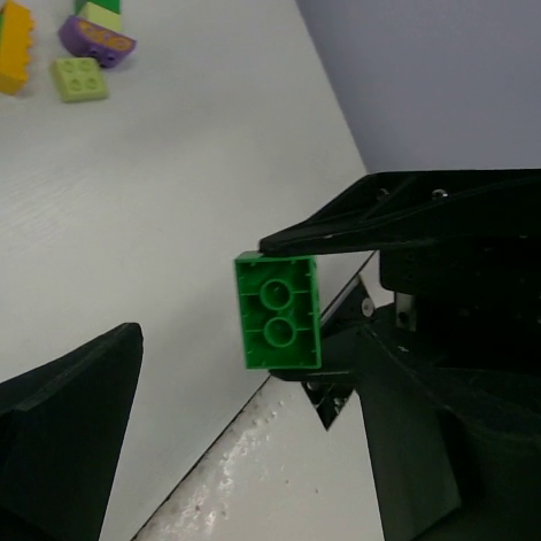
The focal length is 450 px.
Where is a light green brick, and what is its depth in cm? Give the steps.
Pixel: (78, 77)
Edges: (55, 81), (102, 76)
Apparent span = √((102 − 55)² + (81 − 76)²) = 47 px
Physical span ≈ 4.2 cm
Depth = focal length × physical span / apparent span = 450 × 4.2 / 47 = 40.2 cm
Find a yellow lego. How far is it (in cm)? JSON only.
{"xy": [7, 75], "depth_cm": 34.6}
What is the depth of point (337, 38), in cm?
69.6
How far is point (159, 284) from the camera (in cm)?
45.8
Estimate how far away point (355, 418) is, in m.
0.662
